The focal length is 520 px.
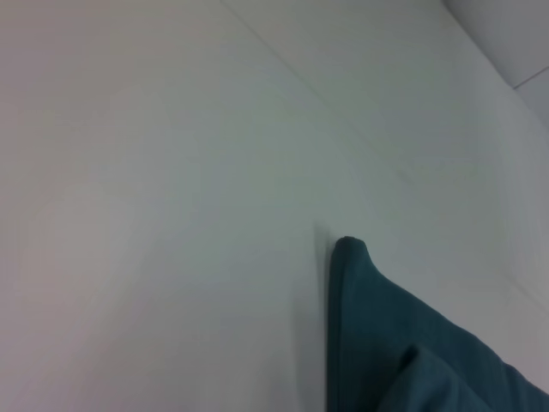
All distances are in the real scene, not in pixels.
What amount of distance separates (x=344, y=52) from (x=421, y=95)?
5.29 inches

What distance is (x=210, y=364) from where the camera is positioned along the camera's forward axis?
191 millimetres

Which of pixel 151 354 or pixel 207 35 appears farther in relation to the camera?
pixel 207 35

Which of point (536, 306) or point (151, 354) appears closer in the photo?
point (151, 354)

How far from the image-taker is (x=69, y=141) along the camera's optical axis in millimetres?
193

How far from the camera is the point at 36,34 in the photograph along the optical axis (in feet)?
0.68

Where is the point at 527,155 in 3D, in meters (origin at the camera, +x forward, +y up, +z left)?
(0.760, 0.078, -0.373)

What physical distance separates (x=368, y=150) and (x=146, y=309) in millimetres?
243

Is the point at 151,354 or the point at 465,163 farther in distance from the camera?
the point at 465,163

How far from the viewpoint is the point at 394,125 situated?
1.442ft

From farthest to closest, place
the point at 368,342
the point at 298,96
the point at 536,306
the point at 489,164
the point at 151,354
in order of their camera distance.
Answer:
the point at 489,164 → the point at 536,306 → the point at 298,96 → the point at 368,342 → the point at 151,354

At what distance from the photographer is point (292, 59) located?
1.189 ft

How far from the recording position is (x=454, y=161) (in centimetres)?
50.8

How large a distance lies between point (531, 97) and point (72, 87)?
37.03 inches

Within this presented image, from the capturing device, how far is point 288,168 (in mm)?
292

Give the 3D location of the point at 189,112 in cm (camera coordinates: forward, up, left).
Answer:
(25.2, 4.7, 3.8)

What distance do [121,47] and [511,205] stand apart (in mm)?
479

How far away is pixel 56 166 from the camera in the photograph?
184 mm

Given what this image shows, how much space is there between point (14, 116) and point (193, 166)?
77mm

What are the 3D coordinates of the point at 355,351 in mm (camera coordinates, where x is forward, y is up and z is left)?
(254, -69, -42)

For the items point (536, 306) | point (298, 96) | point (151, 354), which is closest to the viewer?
point (151, 354)

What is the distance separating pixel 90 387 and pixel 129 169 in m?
0.09

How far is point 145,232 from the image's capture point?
0.20 meters
